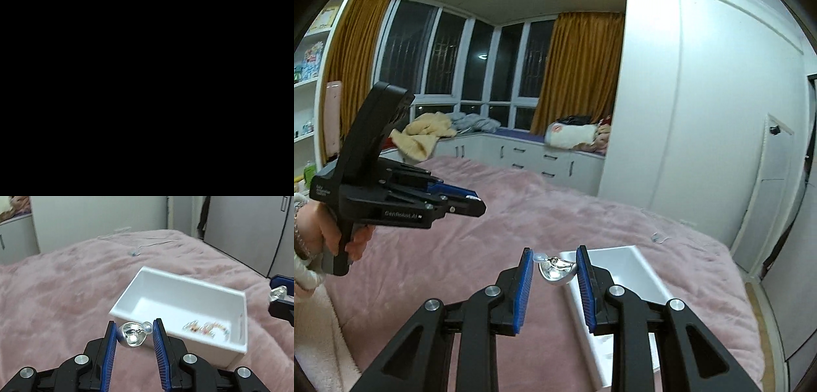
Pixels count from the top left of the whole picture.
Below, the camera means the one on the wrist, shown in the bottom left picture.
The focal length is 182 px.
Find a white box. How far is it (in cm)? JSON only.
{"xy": [145, 289], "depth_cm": 52.0}
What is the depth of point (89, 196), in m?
1.23
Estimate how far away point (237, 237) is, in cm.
162.6
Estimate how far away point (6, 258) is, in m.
1.33
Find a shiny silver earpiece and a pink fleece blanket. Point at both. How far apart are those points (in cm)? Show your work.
Shiny silver earpiece: at (133, 334), depth ~ 11.9 cm
Pink fleece blanket: at (12, 312), depth ~ 43.2 cm
Gap in the image plane ~ 35.0 cm
Depth gap = 43.2 - 11.9 = 31.3 cm
Straight-line distance = sqrt(gap in the image plane**2 + depth gap**2) = sqrt(35.0**2 + 31.3**2) = 47.0 cm
